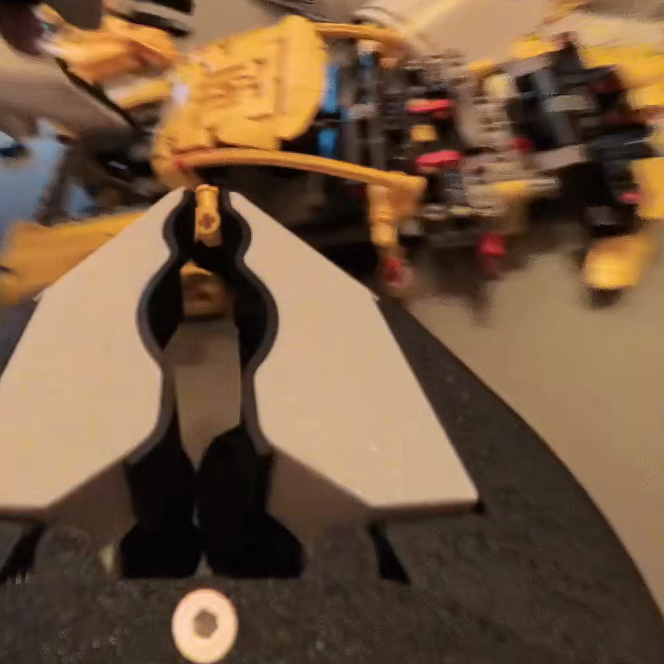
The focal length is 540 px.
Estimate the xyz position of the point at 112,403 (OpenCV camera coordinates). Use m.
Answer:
(-0.031, 0.010, 0.073)

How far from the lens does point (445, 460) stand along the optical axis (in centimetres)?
7.6

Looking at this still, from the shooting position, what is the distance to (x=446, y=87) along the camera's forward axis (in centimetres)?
21.6

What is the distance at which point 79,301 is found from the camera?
0.087 m

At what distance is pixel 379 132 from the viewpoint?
0.194m

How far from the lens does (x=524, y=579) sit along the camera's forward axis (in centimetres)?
6.7

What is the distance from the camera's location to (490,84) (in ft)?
0.750

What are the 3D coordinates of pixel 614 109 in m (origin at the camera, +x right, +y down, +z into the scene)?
(0.092, -0.077, 0.198)

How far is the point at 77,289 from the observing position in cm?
9.0

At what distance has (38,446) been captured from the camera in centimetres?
6.6

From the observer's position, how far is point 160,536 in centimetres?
18.7

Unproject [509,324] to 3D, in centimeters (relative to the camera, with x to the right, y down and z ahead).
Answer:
(5.5, -0.5, 19.9)
